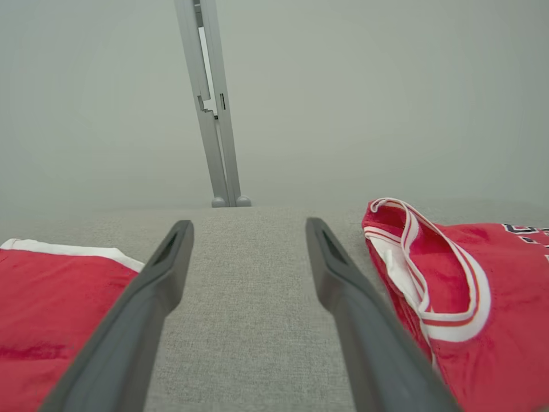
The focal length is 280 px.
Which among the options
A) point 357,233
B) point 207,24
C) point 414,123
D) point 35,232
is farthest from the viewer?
point 414,123

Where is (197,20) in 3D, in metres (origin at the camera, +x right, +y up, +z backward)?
(-0.158, 0.382, -0.555)

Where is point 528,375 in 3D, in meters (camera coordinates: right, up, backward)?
(0.152, -0.102, -0.180)

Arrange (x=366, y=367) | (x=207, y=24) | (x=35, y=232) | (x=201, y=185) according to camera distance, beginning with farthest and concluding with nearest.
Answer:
(x=201, y=185)
(x=207, y=24)
(x=35, y=232)
(x=366, y=367)

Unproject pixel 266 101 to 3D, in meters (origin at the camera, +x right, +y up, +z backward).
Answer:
(-0.018, 0.232, -0.627)

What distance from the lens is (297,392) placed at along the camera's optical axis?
0.191 meters

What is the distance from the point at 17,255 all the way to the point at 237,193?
0.549 m

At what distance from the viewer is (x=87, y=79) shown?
0.611 m

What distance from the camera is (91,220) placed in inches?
16.80

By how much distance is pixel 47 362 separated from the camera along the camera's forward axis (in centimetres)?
16.6

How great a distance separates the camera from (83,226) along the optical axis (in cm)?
40.5

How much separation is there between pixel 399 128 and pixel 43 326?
68.7cm

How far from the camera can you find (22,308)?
18.5 cm

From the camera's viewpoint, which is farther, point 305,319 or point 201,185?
point 201,185

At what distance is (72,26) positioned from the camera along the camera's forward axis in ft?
1.826

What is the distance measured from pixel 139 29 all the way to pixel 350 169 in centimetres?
56.5

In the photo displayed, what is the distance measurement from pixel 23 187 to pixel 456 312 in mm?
1072

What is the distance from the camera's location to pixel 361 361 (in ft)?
0.217

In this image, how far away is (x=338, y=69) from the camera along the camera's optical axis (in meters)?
0.591

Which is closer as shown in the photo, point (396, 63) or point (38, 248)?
point (38, 248)

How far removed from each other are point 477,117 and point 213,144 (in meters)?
0.574

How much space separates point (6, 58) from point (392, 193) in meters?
1.004

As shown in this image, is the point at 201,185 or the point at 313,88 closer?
the point at 313,88
